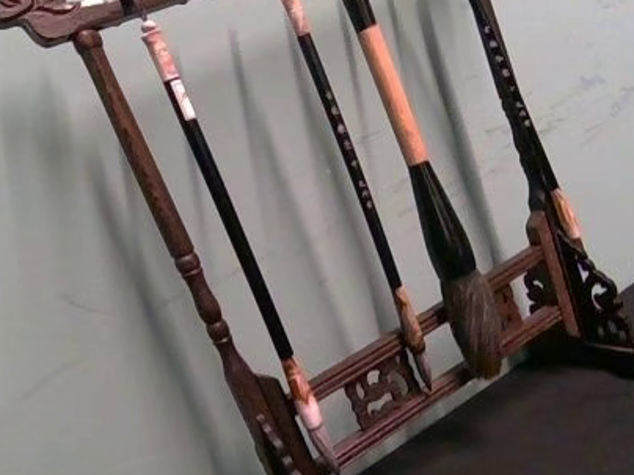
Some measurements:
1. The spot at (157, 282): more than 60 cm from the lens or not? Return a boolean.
False
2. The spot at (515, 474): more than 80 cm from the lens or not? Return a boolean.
False
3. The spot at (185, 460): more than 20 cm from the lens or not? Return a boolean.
True
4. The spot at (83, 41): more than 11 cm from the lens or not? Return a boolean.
True
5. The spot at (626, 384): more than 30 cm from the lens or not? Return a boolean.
True
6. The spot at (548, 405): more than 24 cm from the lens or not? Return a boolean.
True
